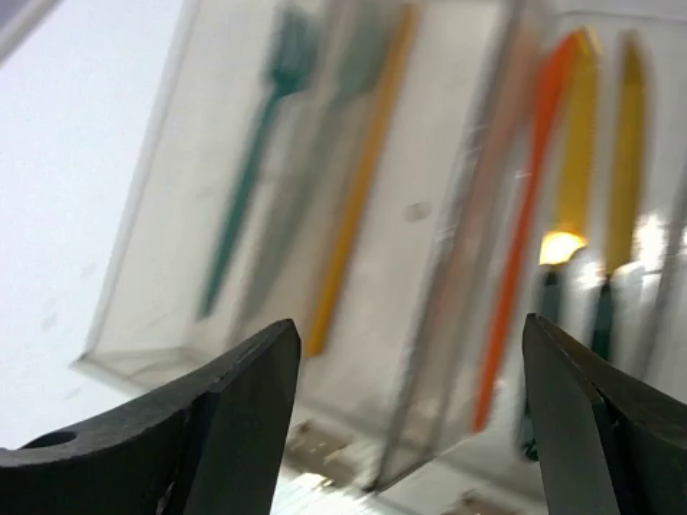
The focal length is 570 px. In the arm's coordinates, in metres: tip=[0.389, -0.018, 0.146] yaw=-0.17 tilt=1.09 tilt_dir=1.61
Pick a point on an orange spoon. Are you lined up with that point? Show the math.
Orange spoon: pixel (553, 80)
Going straight down, the gripper lands at: (517, 342)
Error right in the picture ≈ 0.024 m
Error up in the picture ≈ 0.117 m
Picture right, in the arm's axes = (cos(yaw), sin(yaw)) = (cos(-0.17), sin(-0.17)) = (0.986, -0.169)
Picture up, in the arm's axes = (-sin(yaw), cos(yaw)) = (0.169, 0.986)
Move = error right × picture right + error up × picture up = 0.024 × (0.986, -0.169) + 0.117 × (0.169, 0.986) = (0.043, 0.111) m
Goal = tip + move = (0.389, -0.018) + (0.043, 0.111) = (0.432, 0.093) m
Distance to move = √(0.043² + 0.111²) = 0.119 m
Lined up (within 0.02 m)? 0.119 ≥ 0.02, so no
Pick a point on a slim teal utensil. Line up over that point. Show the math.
Slim teal utensil: pixel (367, 45)
Going straight down, the gripper lands at: (517, 342)
Error right in the picture ≈ -0.065 m
Error up in the picture ≈ 0.147 m
Picture right, in the arm's axes = (cos(yaw), sin(yaw)) = (cos(-0.17), sin(-0.17)) = (0.986, -0.169)
Picture up, in the arm's axes = (-sin(yaw), cos(yaw)) = (0.169, 0.986)
Move = error right × picture right + error up × picture up = -0.065 × (0.986, -0.169) + 0.147 × (0.169, 0.986) = (-0.039, 0.156) m
Goal = tip + move = (0.389, -0.018) + (-0.039, 0.156) = (0.350, 0.138) m
Distance to move = √((-0.039)² + 0.156²) = 0.161 m
Lined up before moving (within 0.02 m)? 0.161 ≥ 0.02, so no
